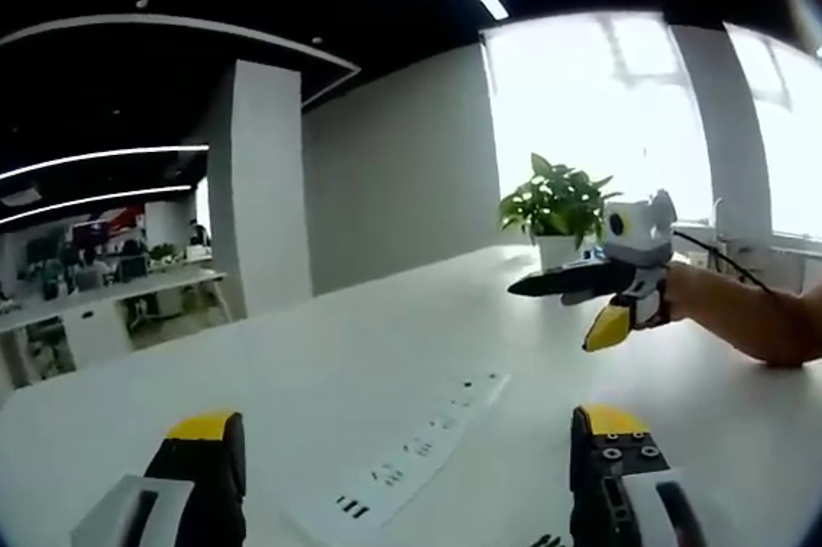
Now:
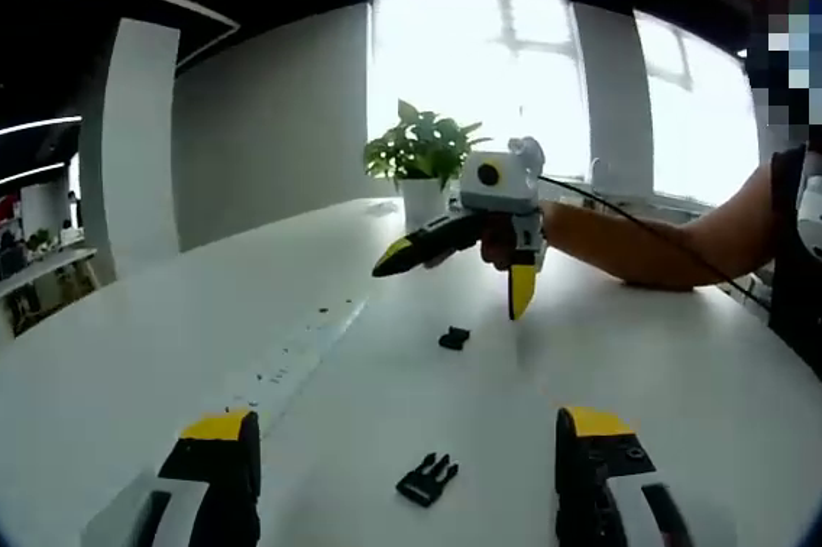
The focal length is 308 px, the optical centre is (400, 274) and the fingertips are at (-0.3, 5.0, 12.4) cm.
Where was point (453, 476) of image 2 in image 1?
out of view
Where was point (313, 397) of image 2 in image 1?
[454, 473]
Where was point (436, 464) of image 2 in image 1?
[548, 544]
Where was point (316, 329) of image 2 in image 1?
[462, 405]
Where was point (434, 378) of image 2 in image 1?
[562, 462]
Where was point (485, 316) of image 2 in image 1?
[615, 395]
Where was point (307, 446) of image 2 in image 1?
[443, 517]
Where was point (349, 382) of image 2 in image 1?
[488, 462]
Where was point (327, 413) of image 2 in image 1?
[465, 489]
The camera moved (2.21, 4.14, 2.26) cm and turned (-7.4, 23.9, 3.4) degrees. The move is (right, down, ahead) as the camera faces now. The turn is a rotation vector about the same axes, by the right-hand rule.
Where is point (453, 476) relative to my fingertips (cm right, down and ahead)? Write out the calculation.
In image 1: out of view, so can't triangulate
Depth by eye: about 13.4 cm
Right of the camera: about 2.8 cm
Down from the camera: about 10.6 cm
Offset = (right, down, depth) - fingertips = (2.8, 10.6, 13.4) - (-0.3, 5.0, 12.4) = (3.1, 5.6, 1.0) cm
Would the fingertips close on that exact spot? no
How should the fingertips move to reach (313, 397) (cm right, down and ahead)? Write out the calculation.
In image 1: (454, 473)
Lens distortion: too large to triangulate
Depth by eye: about 19.9 cm
Right of the camera: about -6.2 cm
Down from the camera: about 8.7 cm
Offset = (right, down, depth) - fingertips = (-6.2, 8.7, 19.9) - (-0.3, 5.0, 12.4) = (-5.9, 3.7, 7.5) cm
Would the fingertips close on that exact spot? no
